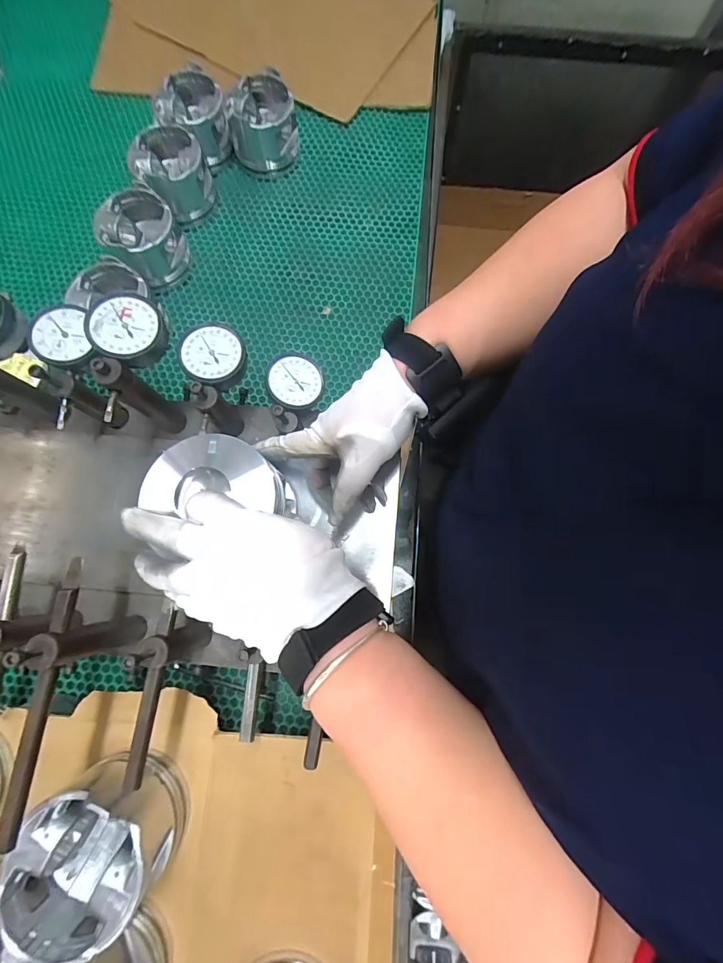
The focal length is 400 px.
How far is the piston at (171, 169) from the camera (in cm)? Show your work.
Edge pixels: (139, 133), (213, 208)
Physical size ≈ 15.7 cm
Apparent size = √((213 - 139)² + (208 - 133)²) = 105 px
Depth = focal length · physical size / apparent size = 400 · 15.7 / 105 = 59.8 cm
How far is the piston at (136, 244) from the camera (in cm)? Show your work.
Edge pixels: (102, 203), (187, 273)
Physical size ≈ 15.6 cm
Apparent size = √((187 - 102)² + (273 - 203)²) = 110 px
Depth = focal length · physical size / apparent size = 400 · 15.6 / 110 = 56.7 cm
